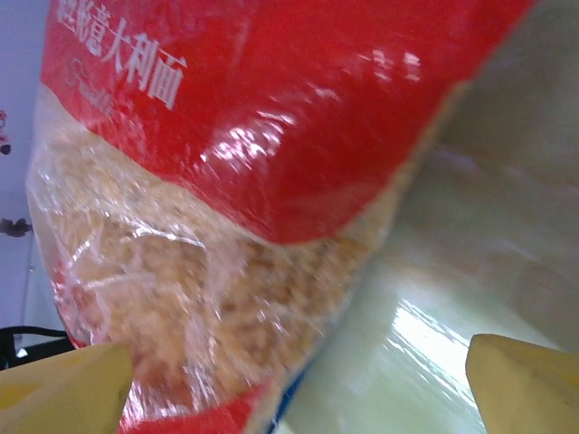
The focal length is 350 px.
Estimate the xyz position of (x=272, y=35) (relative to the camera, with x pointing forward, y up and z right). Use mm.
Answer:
(75, 39, -4)

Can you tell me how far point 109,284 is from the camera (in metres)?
0.135

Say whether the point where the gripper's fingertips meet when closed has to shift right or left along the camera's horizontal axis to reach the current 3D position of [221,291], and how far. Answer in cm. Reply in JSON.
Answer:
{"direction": "left", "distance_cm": 2.5}

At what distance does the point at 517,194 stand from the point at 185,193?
100mm

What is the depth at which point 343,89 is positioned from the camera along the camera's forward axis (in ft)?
0.237

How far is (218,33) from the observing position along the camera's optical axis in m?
0.081

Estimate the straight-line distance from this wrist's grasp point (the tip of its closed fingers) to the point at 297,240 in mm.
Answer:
30

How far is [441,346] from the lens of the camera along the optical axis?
0.407ft

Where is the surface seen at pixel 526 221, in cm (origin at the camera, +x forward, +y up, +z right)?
(10.6, -0.1, 7.1)

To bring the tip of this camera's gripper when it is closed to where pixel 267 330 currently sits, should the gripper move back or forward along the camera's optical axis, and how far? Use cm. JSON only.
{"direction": "forward", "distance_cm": 2.5}

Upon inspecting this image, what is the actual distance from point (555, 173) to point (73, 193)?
0.162 metres

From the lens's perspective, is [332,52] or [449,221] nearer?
[332,52]

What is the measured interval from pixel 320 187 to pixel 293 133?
15 mm

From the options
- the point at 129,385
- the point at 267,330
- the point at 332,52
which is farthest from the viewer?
the point at 267,330

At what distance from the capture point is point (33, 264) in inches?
20.98

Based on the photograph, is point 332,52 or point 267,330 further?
point 267,330

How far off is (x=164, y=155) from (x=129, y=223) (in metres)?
0.039

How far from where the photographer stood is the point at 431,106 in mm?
72

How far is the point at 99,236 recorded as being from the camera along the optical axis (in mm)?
133

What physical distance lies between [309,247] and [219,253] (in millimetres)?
30

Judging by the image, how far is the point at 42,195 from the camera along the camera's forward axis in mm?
141

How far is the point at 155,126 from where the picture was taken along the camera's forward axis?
0.097 metres

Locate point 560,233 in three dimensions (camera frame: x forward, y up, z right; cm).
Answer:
(10.0, -0.5, 7.7)

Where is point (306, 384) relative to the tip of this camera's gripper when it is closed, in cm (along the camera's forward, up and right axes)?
(7.4, -4.3, 0.5)

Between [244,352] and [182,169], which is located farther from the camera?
[244,352]

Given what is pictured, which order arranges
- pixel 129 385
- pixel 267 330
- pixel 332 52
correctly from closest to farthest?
pixel 332 52 < pixel 129 385 < pixel 267 330

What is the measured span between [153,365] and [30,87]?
1.544 ft
